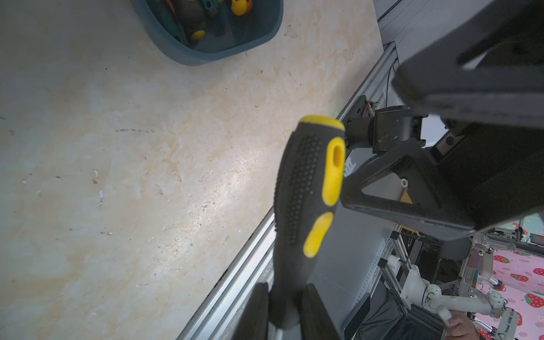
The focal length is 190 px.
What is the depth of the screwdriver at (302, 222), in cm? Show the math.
True span ≈ 2.0 cm
Endpoints: (275, 217), (328, 227)
Apparent span = √((328 − 275)² + (227 − 217)²) = 54 px
Depth = focal length × true span ÷ apparent span = 190 × 2.0 ÷ 54 = 7.0 cm
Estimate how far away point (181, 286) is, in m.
0.27
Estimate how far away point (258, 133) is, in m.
0.31
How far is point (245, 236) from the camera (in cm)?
32.6
